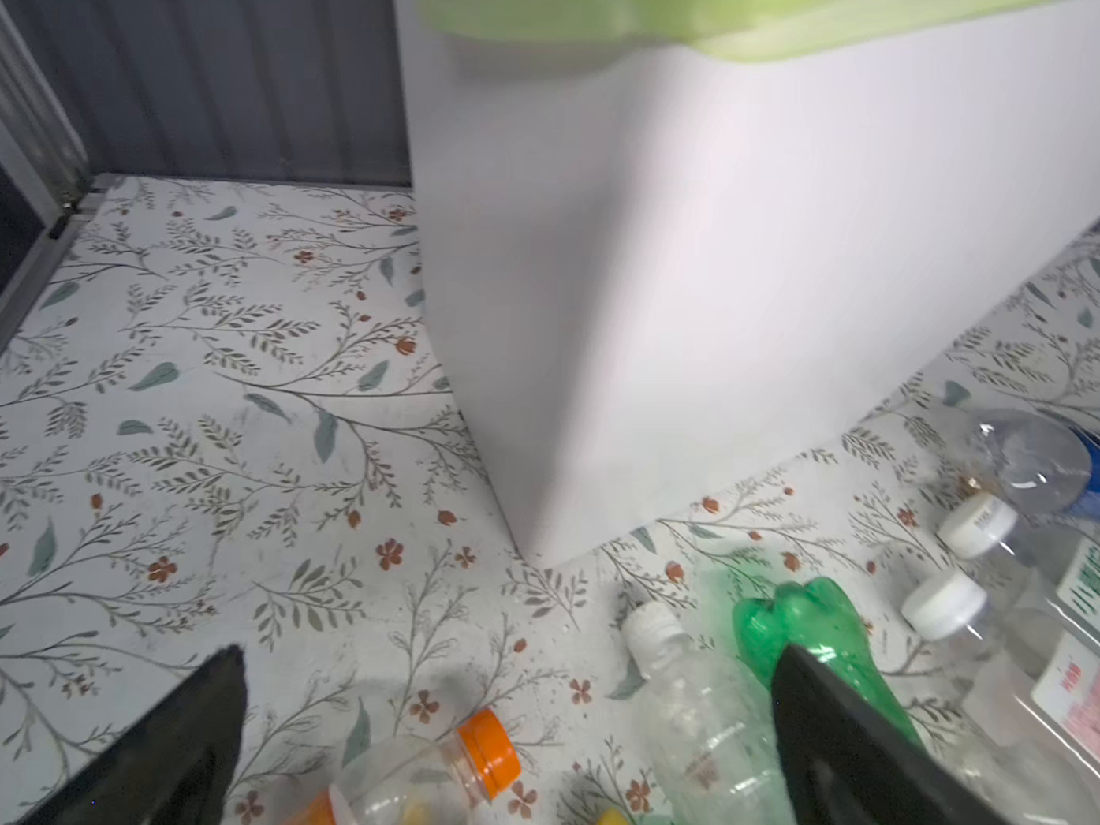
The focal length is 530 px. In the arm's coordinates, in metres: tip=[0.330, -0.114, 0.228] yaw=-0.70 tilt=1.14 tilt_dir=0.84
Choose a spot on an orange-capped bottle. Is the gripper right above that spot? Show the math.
Orange-capped bottle: at (430, 778)
Where the gripper would land: (473, 769)
Offset right in the picture ~ -0.018 m
Offset up in the picture ~ -0.003 m
Picture right, in the arm's axes = (cos(yaw), sin(yaw)) = (cos(-0.70), sin(-0.70)) = (0.765, -0.644)
Picture up, in the arm's axes = (-sin(yaw), cos(yaw)) = (0.644, 0.765)
Move = offset right * picture right + offset up * picture up = -0.018 * (0.765, -0.644) + (-0.003) * (0.644, 0.765) = (-0.016, 0.009) m
Goal = tip + move = (0.330, -0.114) + (-0.016, 0.009) = (0.314, -0.105) m
Distance to move = sqrt((-0.016)**2 + 0.009**2) = 0.018 m
Lined up (within 0.02 m)? 0.018 < 0.02, so yes
